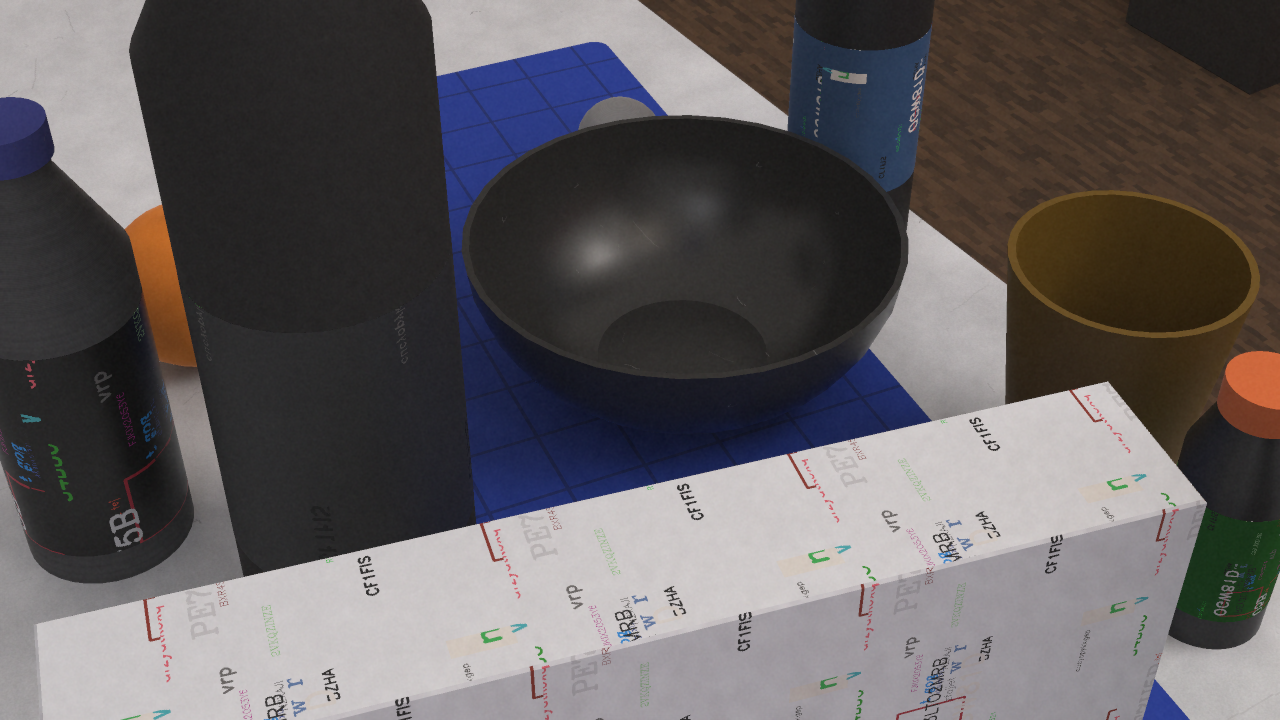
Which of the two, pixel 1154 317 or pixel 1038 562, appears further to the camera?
pixel 1154 317

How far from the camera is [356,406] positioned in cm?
54.2

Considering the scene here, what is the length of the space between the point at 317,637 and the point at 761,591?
10.3 centimetres

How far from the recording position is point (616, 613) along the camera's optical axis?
397mm

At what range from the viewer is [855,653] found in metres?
0.419

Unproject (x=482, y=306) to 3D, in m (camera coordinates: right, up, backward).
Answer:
(-0.062, 0.021, -0.677)

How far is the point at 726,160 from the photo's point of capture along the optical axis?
30.77 inches

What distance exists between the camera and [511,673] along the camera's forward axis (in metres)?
0.384

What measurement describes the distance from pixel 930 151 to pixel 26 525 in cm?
182.5

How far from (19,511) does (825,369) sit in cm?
30.9

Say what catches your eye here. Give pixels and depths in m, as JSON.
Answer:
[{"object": "bottle", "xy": [1236, 507], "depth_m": 0.580}, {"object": "cup", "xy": [1131, 288], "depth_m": 0.675}]

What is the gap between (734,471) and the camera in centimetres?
43.3

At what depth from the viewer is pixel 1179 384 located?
0.610 m

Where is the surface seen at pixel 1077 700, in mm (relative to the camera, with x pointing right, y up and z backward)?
(119, -92, -463)

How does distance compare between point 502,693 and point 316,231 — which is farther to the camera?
point 316,231

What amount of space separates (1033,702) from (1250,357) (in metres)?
0.183

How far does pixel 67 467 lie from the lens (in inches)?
24.04

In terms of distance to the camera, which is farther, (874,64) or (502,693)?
(874,64)
